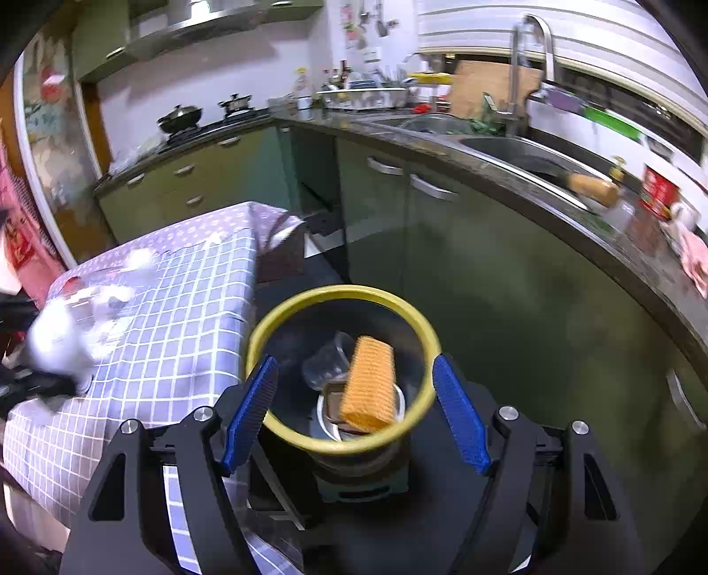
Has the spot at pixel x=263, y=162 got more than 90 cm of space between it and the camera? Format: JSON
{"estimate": true}
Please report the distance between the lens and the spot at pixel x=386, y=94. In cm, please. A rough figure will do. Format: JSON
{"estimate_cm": 104}
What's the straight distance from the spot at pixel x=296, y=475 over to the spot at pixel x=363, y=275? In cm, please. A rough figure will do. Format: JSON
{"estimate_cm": 81}
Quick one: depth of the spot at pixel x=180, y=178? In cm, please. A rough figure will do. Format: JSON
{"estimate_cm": 134}
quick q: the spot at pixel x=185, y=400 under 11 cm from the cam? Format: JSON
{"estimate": false}
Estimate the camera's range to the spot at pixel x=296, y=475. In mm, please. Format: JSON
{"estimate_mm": 739}
